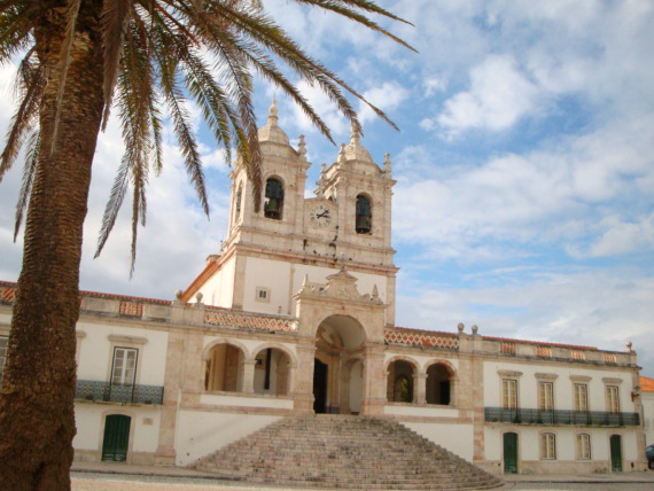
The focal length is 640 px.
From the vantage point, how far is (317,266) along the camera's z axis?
93.4 ft

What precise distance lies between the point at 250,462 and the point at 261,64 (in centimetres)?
1348

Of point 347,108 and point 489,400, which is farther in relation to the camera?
point 489,400

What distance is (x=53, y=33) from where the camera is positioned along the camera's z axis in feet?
25.6

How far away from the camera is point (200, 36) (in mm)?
9593

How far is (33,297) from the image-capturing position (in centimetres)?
699

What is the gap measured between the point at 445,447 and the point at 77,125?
21086 millimetres

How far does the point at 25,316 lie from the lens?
22.8 feet

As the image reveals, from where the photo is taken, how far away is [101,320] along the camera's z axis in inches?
834

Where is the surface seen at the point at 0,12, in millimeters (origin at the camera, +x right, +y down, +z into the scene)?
(-4354, -3113, 8464)

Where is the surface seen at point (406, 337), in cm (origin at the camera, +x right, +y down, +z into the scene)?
(325, 377, 2595)

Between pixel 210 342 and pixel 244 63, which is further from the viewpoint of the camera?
pixel 210 342

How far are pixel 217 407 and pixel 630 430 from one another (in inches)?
758

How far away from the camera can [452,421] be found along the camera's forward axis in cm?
2525

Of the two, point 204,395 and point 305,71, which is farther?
point 204,395

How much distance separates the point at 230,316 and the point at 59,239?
16.2m

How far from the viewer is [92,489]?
45.4 feet

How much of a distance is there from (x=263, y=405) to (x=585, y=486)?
1129 cm

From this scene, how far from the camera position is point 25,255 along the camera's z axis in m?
7.24

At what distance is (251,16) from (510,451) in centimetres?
2221

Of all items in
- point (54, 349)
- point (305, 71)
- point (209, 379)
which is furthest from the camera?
point (209, 379)

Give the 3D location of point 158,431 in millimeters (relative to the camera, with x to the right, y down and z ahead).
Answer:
(-5597, 6207, 21030)

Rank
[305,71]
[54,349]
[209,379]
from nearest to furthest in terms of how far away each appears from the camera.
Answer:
[54,349] < [305,71] < [209,379]
